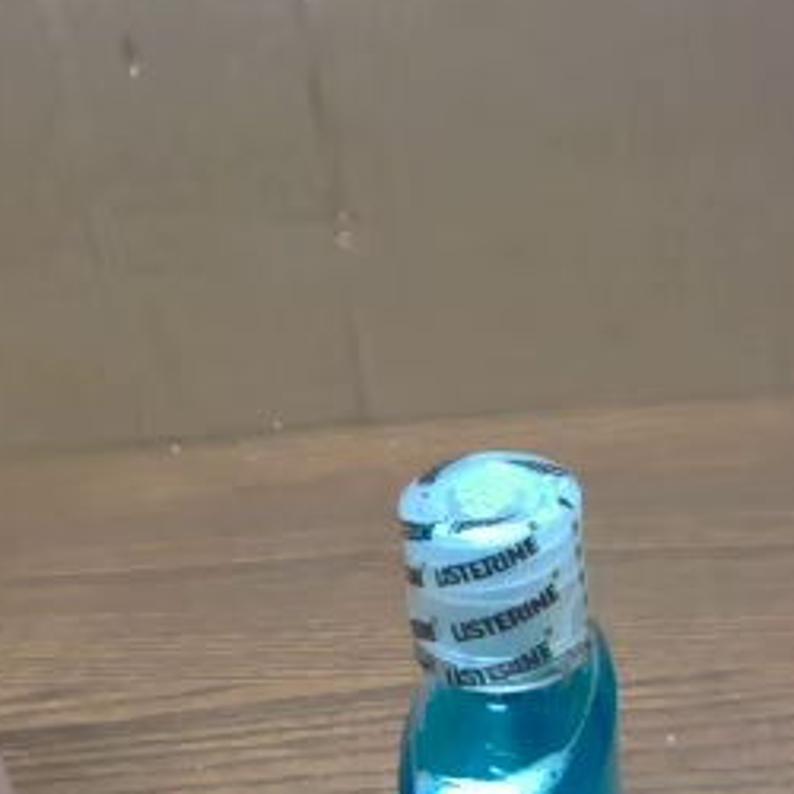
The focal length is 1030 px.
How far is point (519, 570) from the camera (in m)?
0.154
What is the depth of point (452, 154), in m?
0.554
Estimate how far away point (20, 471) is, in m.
0.663
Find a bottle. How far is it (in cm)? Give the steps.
Pixel: (506, 770)
Endpoints: (402, 756), (614, 744)
Size in the image = √((614 − 402)² + (756 − 744)²) = 212 px
Actual size ≈ 3.5 cm
Distance = focal length × actual size / size in the image = 1030 × 3.5 / 212 = 17.0 cm
